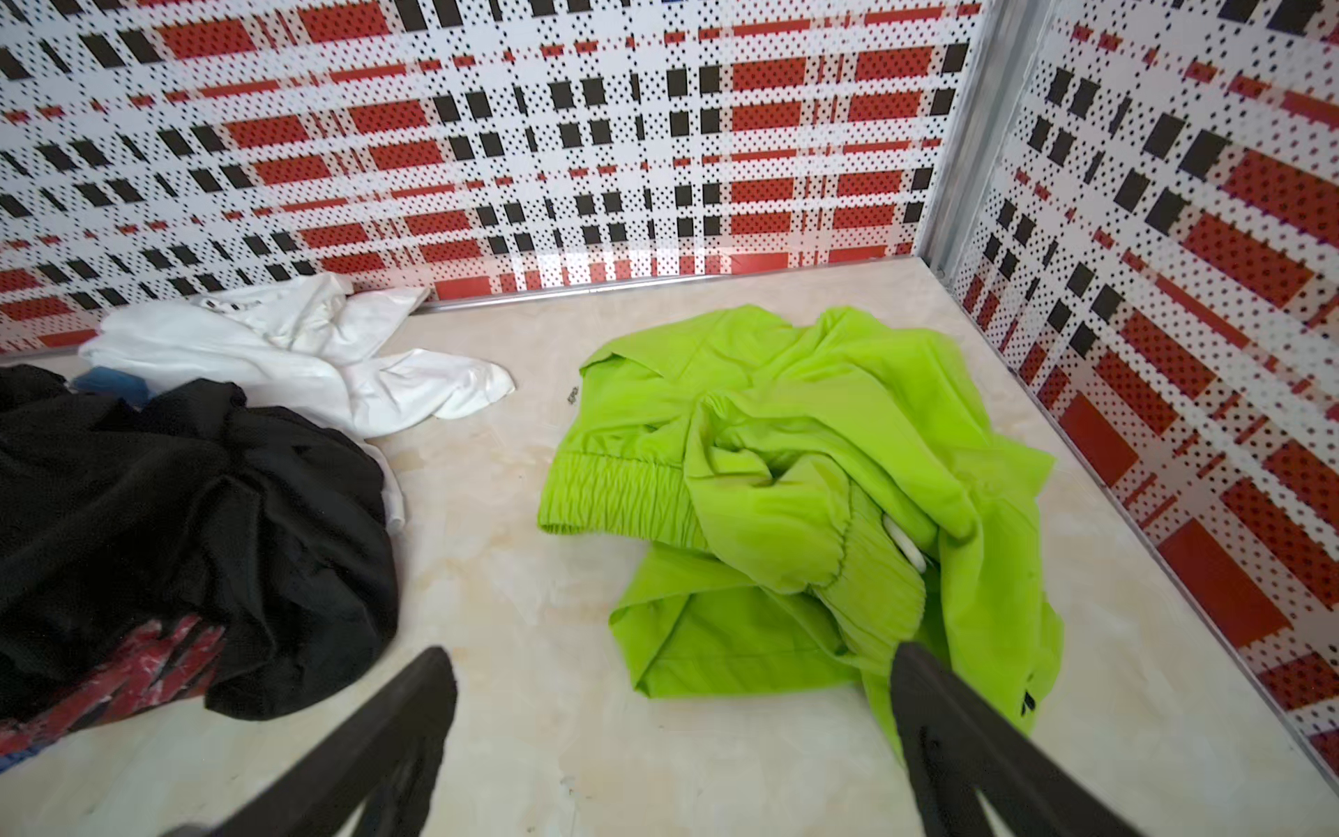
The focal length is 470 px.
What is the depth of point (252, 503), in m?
0.292
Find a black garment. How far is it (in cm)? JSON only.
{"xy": [206, 507], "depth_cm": 28.6}
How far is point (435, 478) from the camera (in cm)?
37.0
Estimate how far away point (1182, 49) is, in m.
0.291
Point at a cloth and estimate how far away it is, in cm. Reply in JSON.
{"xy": [746, 446], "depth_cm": 27.8}
